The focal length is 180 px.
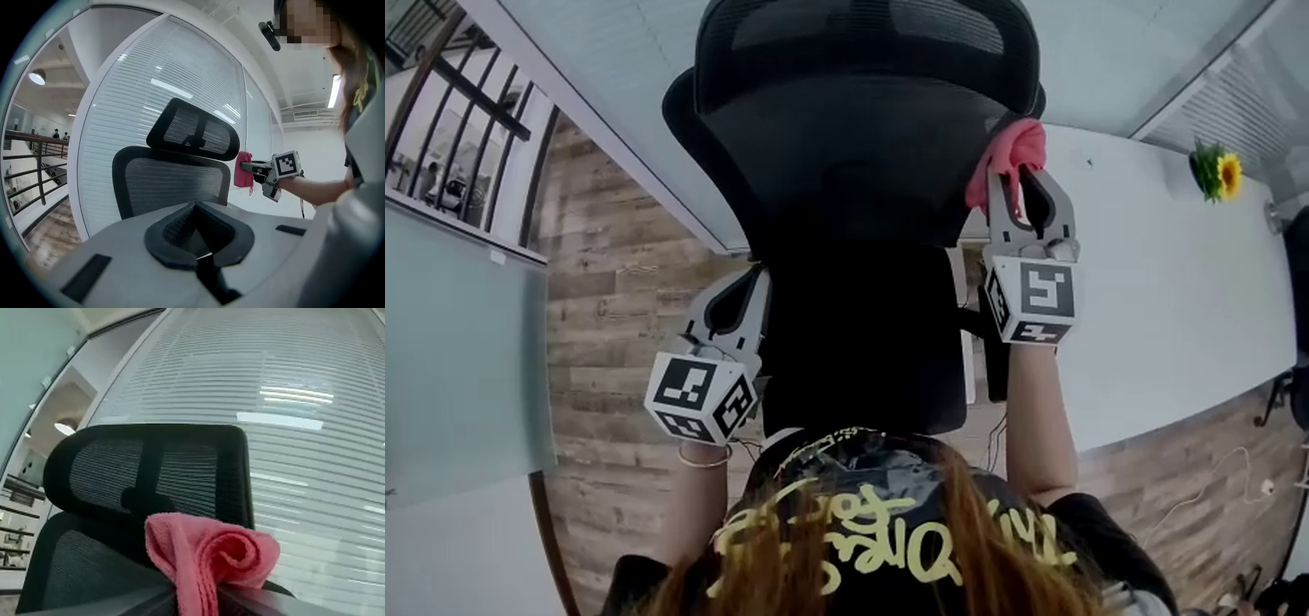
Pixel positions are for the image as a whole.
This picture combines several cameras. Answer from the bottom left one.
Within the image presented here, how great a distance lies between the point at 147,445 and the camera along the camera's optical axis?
261 millimetres

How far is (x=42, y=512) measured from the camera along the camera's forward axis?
0.515 metres

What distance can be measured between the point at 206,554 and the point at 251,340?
0.762 metres

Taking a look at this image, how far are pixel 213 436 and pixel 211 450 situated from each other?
0.059ft

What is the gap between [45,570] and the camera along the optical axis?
289 millimetres

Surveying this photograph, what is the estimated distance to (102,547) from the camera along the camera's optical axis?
0.963 ft

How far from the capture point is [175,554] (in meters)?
0.093

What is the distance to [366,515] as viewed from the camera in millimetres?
253

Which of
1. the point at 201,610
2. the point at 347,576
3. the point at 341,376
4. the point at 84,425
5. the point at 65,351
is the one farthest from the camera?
the point at 65,351

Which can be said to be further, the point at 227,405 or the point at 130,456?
the point at 227,405

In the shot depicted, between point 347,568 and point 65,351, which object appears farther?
point 65,351

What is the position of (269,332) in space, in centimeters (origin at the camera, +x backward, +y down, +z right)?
(-62.4, -51.9, 28.5)

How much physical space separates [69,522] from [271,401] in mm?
567

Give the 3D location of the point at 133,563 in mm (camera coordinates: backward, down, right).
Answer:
(-262, 164, -101)

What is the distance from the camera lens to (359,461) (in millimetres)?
305

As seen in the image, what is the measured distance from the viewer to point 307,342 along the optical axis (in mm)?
538

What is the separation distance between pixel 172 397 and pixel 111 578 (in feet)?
1.672
